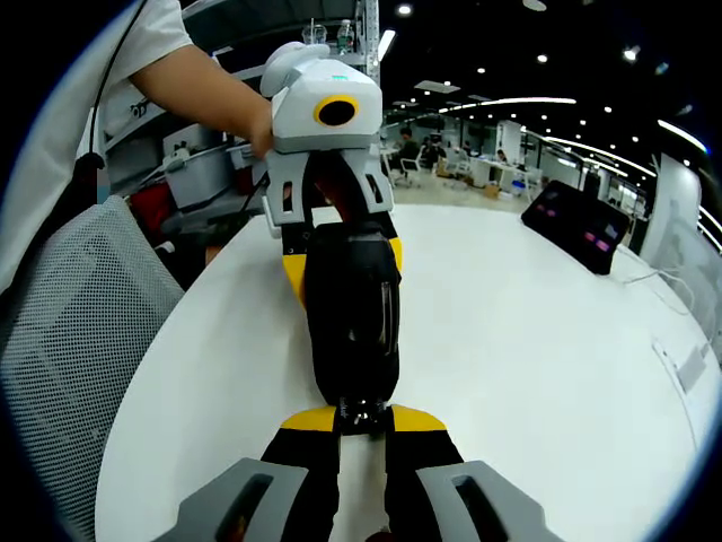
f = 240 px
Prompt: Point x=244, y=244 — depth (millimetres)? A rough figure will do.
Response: Roughly 343 mm from the viewpoint.

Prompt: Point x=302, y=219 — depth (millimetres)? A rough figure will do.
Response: Roughly 156 mm from the viewpoint.

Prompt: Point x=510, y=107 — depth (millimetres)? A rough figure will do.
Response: Roughly 3616 mm from the viewpoint.

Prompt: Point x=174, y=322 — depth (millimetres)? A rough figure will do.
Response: Roughly 191 mm from the viewpoint.

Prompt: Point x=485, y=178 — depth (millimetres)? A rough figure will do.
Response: Roughly 3811 mm from the viewpoint.

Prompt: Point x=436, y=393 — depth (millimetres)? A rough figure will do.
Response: Roughly 140 mm from the viewpoint.

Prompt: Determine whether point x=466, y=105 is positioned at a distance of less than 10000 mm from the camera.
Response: yes

